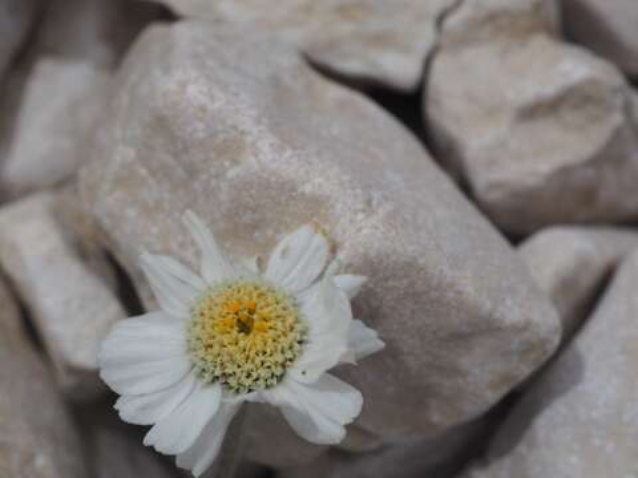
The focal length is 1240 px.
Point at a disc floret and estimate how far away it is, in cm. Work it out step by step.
Position in the image: (245, 335)
Edge pixels: (189, 355), (301, 315)
Span in the image = √((301 - 189)² + (355 - 315)²) = 119 px
Physical span ≈ 1.3 cm
Depth = focal length · physical span / span in the image = 1240 · 1.3 / 119 = 13.5 cm
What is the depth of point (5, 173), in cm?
19.5
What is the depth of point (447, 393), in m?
0.16
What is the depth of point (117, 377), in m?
0.13
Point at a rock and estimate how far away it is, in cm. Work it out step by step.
Position in the image: (334, 182)
Edge pixels: (122, 71), (533, 369)
Span in the image = √((533 - 122)² + (369 - 71)²) = 508 px
Physical span ≈ 6.5 cm
Depth = focal length · physical span / span in the image = 1240 · 6.5 / 508 = 15.9 cm
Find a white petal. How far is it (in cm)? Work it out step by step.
Position in the image: (323, 331)
Edge pixels: (311, 381), (331, 279)
Span in the image = √((331 - 311)² + (381 - 279)²) = 104 px
Physical span ≈ 1.1 cm
Depth = focal length · physical span / span in the image = 1240 · 1.1 / 104 = 13.1 cm
